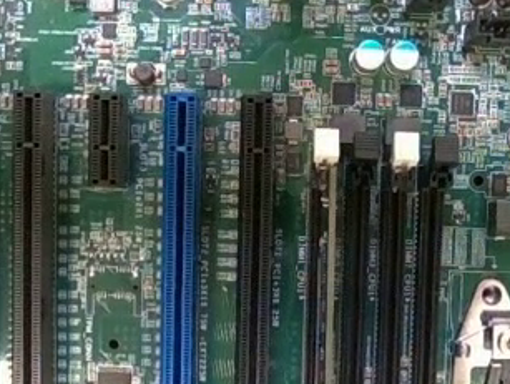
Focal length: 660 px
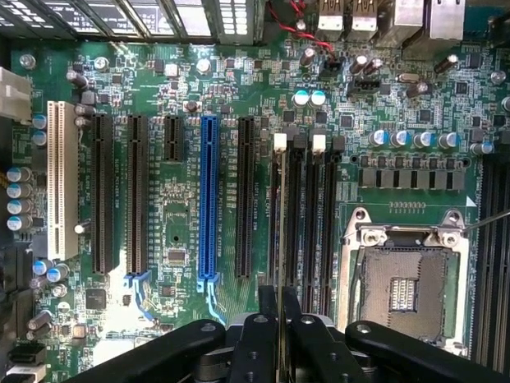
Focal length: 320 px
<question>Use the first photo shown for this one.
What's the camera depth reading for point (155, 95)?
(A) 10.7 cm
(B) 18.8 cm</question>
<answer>B</answer>
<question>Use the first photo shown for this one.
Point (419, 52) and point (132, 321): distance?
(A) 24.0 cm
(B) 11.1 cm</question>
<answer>B</answer>
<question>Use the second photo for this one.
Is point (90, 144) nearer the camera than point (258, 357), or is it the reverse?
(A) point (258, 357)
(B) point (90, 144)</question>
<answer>A</answer>
